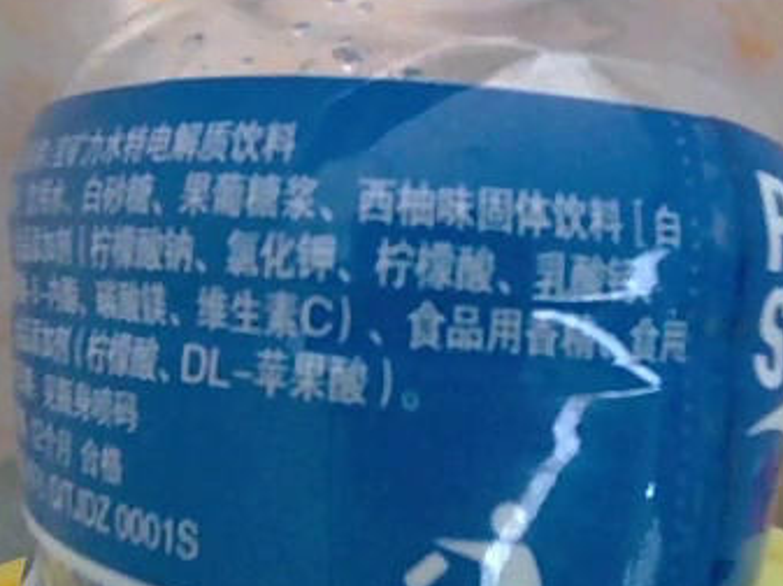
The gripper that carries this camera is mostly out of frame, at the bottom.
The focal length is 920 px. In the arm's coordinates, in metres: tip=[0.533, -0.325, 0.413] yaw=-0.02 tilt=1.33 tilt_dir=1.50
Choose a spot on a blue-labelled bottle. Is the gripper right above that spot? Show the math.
Blue-labelled bottle: pixel (412, 284)
Where the gripper would land: (369, 566)
Error right in the image ≈ -0.007 m, ignoring height (the point only appears right of the landing spot because of the viewpoint)
Error up in the image ≈ -0.011 m, ignoring height (the point only appears above the landing spot because of the viewpoint)
Image right, in the arm's axes = (cos(yaw), sin(yaw)) = (cos(-0.02), sin(-0.02)) = (1.000, -0.020)
Image up, in the arm's axes = (-sin(yaw), cos(yaw)) = (0.020, 1.000)
Move = error right · image right + error up · image up = -0.007 · (1.000, -0.020) + (-0.011) · (0.020, 1.000) = (-0.007, -0.011) m
Goal = tip + move = (0.533, -0.325) + (-0.007, -0.011) = (0.526, -0.336) m
Length of the move = √((-0.007)² + (-0.011)²) = 0.013 m
Lined up (within 0.02 m)? 0.013 < 0.02, so yes
